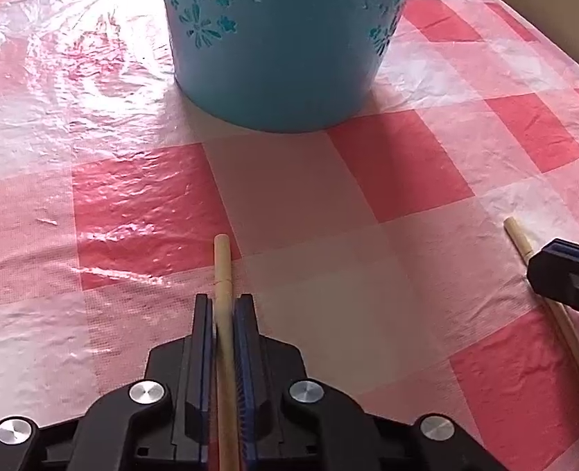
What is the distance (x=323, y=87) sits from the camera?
0.533 ft

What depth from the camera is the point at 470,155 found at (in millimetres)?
194

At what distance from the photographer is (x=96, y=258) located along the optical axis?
5.22 inches

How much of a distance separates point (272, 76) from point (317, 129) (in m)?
0.038

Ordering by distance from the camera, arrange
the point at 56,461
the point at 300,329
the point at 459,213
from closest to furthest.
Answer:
1. the point at 56,461
2. the point at 300,329
3. the point at 459,213

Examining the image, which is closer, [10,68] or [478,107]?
[10,68]

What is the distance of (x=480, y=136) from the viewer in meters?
0.204

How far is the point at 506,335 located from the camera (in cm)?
14.3

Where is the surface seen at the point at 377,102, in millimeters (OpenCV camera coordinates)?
(46, -65, 204)

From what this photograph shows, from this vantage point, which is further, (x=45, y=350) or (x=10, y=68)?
(x=10, y=68)

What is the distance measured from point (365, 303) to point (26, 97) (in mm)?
175

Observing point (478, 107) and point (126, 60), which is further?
point (478, 107)

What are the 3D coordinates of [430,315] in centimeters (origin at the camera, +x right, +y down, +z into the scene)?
(5.0, 2.8, 14.4)

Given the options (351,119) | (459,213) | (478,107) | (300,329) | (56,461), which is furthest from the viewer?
(478,107)

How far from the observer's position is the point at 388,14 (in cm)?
14.6

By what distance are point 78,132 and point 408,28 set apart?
216mm

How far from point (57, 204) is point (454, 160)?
17.3 centimetres

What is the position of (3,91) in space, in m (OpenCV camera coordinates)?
(-0.139, -0.070, 0.166)

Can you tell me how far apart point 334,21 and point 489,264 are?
4.31 inches

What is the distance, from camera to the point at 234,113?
0.174 m

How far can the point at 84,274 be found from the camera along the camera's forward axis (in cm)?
12.9

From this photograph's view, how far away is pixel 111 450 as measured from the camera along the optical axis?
0.060 meters

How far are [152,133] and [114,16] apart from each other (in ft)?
0.350
